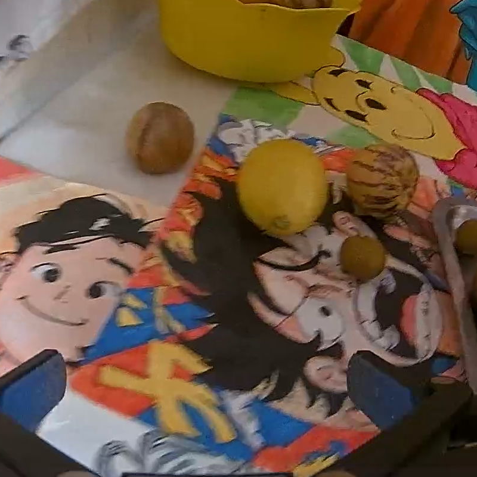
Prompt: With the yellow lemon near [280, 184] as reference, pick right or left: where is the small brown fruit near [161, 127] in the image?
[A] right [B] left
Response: B

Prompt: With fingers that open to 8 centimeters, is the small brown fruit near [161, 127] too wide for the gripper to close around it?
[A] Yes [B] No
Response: B

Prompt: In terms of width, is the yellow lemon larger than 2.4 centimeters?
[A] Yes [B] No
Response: A

